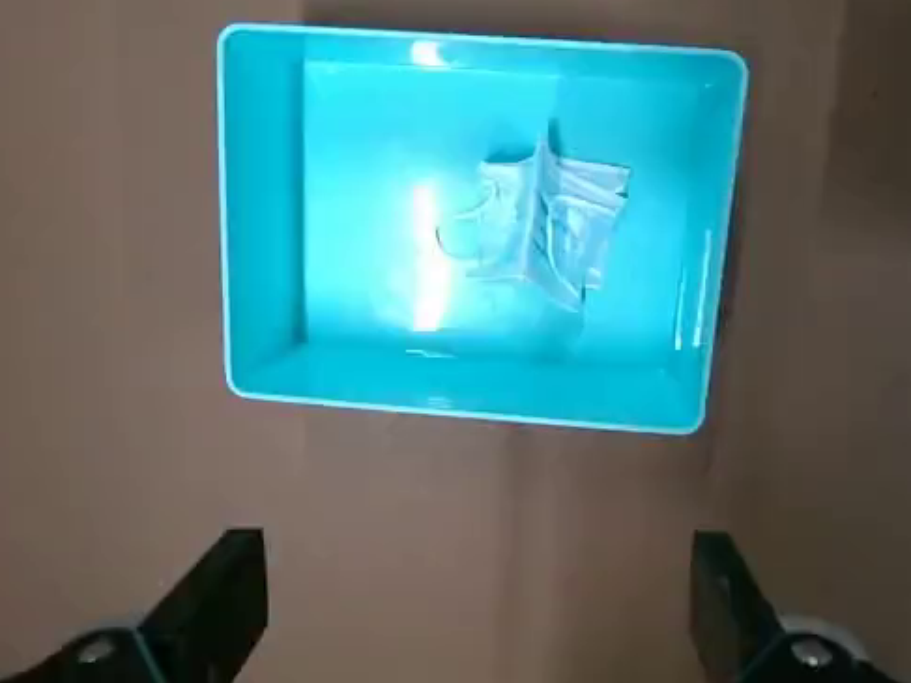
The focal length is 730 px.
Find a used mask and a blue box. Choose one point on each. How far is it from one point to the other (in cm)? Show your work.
Used mask: pixel (537, 223), depth ~ 53.2 cm
Blue box: pixel (479, 408), depth ~ 48.7 cm
Difference across the image ~ 13.5 cm
Depth difference = 53.2 - 48.7 = 4.5 cm
Distance = sqrt(difference across the image**2 + depth difference**2) = sqrt(13.5**2 + 4.5**2) = 14.2 cm
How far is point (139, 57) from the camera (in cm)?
54.4
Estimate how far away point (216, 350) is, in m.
0.593
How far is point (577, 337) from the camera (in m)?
0.570
